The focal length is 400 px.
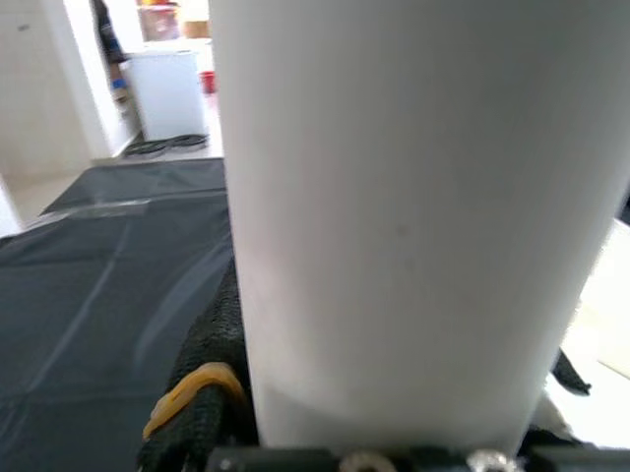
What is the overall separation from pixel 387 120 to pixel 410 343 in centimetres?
3.1

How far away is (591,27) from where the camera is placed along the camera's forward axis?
0.04m

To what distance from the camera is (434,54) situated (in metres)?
0.04

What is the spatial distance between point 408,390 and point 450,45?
0.05 meters

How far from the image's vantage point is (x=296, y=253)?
5.4cm

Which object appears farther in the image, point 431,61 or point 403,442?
point 403,442

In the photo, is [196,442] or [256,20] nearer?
[256,20]

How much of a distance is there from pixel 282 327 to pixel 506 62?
1.78 inches

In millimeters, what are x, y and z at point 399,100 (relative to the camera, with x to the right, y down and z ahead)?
(9, -14, 42)

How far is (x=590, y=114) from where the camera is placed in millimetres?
43

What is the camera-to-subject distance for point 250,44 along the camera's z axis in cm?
4.6

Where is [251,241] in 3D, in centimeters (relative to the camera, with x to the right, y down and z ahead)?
(-1.0, 0.1, 5.9)

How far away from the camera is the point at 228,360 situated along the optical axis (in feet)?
0.21

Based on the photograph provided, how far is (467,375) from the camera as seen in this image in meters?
0.06

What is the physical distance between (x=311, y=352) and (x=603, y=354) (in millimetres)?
314

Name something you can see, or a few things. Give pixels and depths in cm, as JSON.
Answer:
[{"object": "white table leg", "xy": [413, 216], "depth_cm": 4.7}]

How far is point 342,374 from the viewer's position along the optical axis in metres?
0.06
